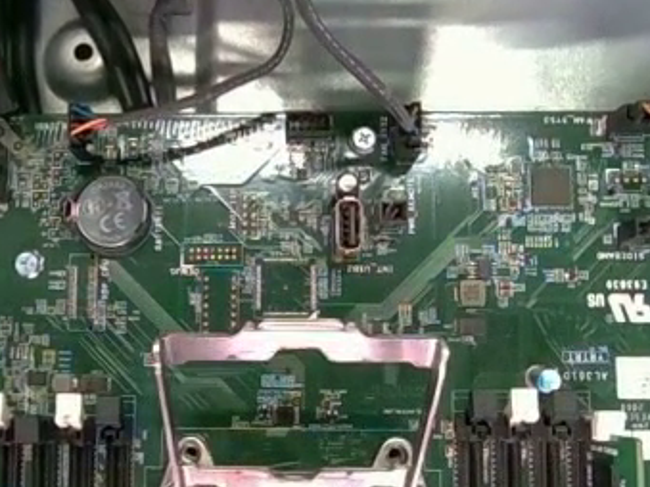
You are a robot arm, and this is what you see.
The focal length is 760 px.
Do you have the cpu cover in sight? (yes/no)
=> yes
How far off is the spot at pixel (560, 424) from whoever took this picture, in metres?
=> The distance from the camera to the spot at pixel (560, 424) comes out to 0.195 meters.
Camera-to-spot at pixel (371, 56) range, in metres?
=> Judging by eye, the spot at pixel (371, 56) is 0.237 meters from the camera.
